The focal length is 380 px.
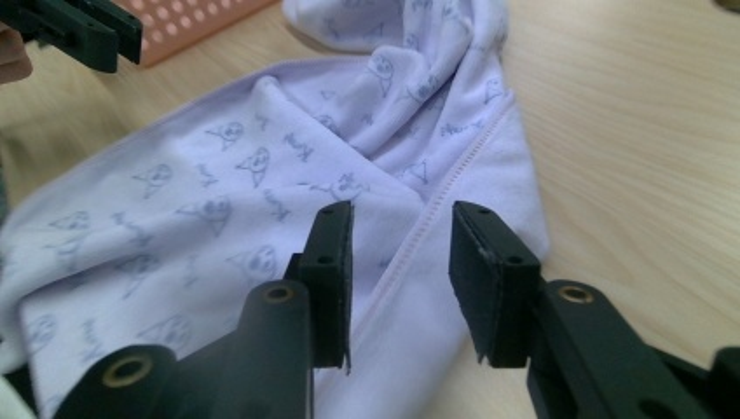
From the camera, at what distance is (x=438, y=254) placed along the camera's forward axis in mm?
165

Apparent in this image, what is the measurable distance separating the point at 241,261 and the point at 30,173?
0.774 ft

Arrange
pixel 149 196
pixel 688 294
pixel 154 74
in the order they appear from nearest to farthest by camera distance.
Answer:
pixel 688 294 < pixel 149 196 < pixel 154 74

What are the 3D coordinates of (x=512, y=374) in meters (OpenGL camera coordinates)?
(0.060, -0.070, -0.160)

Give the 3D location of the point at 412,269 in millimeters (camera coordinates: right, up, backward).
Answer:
(18, -26, -160)

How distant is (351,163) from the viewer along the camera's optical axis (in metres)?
0.22

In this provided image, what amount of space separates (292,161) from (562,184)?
0.524 ft

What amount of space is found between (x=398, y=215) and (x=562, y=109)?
144 millimetres

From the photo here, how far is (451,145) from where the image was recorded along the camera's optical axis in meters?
0.22

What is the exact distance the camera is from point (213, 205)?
205 millimetres

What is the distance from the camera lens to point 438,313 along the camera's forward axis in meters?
0.15

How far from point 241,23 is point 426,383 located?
1.300ft

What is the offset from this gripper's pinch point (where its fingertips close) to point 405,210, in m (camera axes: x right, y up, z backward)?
(0.010, 0.006, -0.082)

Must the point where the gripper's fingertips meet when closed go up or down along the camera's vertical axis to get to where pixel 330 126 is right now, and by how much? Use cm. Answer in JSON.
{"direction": "up", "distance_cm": 6.2}

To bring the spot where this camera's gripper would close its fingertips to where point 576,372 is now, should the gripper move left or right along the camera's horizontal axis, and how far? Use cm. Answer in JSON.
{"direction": "right", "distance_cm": 2.0}

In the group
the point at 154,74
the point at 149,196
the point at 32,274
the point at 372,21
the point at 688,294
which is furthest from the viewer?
the point at 154,74

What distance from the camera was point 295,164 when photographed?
23.4 centimetres

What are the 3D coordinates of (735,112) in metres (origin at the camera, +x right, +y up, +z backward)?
(0.219, 0.058, -0.226)

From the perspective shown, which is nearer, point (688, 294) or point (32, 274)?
point (688, 294)

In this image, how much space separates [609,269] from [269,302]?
17.5cm

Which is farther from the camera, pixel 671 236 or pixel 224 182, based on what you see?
pixel 224 182

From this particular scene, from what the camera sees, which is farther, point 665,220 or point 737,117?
point 737,117

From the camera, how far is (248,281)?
188mm

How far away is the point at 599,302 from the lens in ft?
0.21

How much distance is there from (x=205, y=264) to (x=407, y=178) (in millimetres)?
119

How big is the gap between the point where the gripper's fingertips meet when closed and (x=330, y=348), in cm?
4.6

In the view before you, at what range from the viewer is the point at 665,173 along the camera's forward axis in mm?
208
